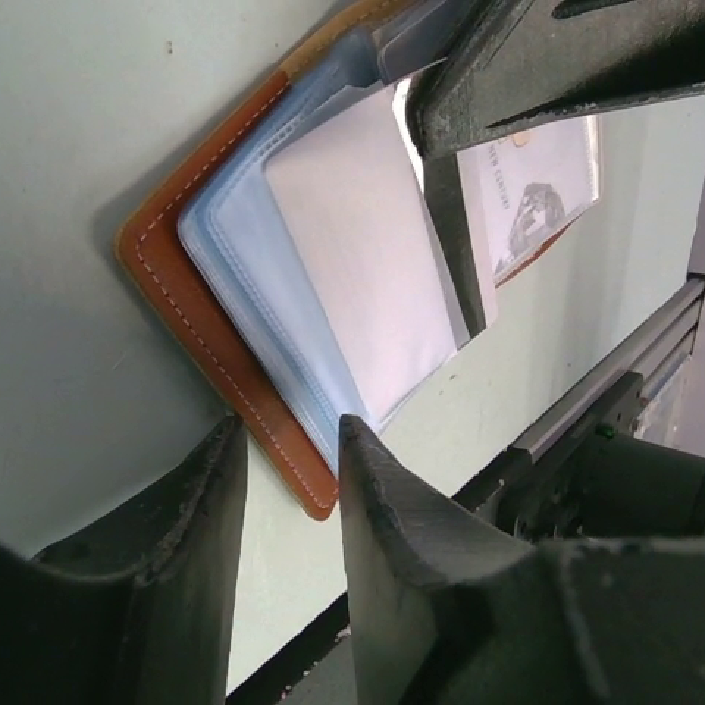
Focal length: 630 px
(1) Seen from the camera, does reaching the metal frame rail located at 610,382 from its left put the hand between the pale blue sleeves located at 235,257 and the metal frame rail located at 610,382?
Solution: yes
(2) If your gaze crosses the photo side to side and lands on the pale blue sleeves located at 235,257 later than the metal frame rail located at 610,382, which edge is it heading toward, right or left?
Solution: left
(3) With only the camera's flash as light, would the pale blue sleeves located at 235,257 receive less flash light than the metal frame rail located at 610,382?
Solution: no
(4) Sorting by position in the frame with the lowest in the image listed first, which of the pale blue sleeves located at 235,257 or the metal frame rail located at 610,382 comes first?
Solution: the metal frame rail
